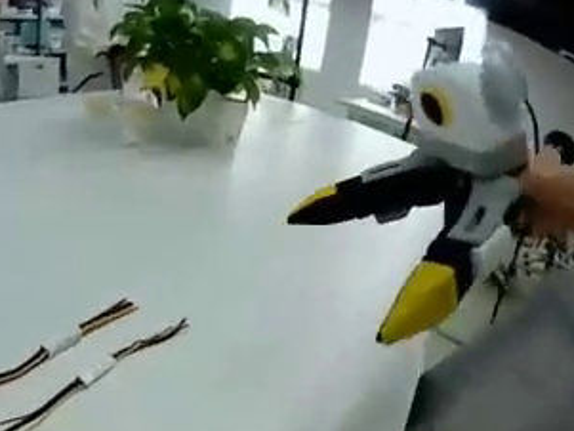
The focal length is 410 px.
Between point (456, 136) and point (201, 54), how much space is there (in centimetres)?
62.0

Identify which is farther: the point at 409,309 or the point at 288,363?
the point at 288,363

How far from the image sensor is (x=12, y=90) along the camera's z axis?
7.263 feet

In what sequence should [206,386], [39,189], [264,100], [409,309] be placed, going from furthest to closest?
[264,100]
[39,189]
[206,386]
[409,309]

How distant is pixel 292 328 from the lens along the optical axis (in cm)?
36.0

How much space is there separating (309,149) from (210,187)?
0.49 m

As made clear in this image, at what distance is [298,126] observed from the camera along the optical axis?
135.5 cm

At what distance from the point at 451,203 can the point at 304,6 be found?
228.9 cm

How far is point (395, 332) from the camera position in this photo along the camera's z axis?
0.583 ft

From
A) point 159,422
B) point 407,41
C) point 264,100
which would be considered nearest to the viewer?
point 159,422

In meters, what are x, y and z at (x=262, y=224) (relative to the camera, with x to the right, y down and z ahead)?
(-0.034, 0.012, 0.551)

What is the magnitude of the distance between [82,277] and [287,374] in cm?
20.7

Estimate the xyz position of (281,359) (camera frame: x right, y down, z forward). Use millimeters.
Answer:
(-1, 117, 320)

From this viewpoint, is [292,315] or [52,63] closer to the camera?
[292,315]

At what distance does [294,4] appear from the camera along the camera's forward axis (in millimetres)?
2351

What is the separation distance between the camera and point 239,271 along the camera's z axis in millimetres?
423

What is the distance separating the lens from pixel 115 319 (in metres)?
0.30

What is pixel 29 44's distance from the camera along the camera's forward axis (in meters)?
3.40

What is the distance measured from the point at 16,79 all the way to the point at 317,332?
3.12m

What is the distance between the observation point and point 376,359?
355 millimetres

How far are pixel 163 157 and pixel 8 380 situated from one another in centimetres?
55.6

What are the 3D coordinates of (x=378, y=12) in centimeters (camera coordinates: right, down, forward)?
(141.8, -270.3, 489.0)

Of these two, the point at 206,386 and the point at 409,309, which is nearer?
the point at 409,309
